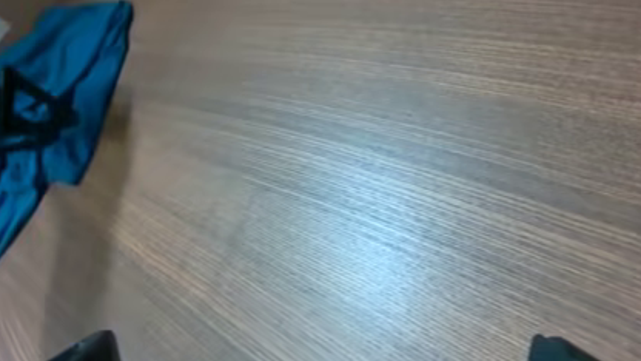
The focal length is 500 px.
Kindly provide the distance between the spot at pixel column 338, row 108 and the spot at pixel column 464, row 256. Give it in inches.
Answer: 5.8 inches
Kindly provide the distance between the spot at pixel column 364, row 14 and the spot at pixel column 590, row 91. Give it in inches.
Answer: 7.2 inches
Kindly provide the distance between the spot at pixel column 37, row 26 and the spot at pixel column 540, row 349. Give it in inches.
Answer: 31.3 inches
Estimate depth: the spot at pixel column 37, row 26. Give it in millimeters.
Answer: 707 millimeters
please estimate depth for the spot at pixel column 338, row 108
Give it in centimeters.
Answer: 35.9 centimeters
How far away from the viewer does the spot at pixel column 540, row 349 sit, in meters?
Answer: 0.091 meters
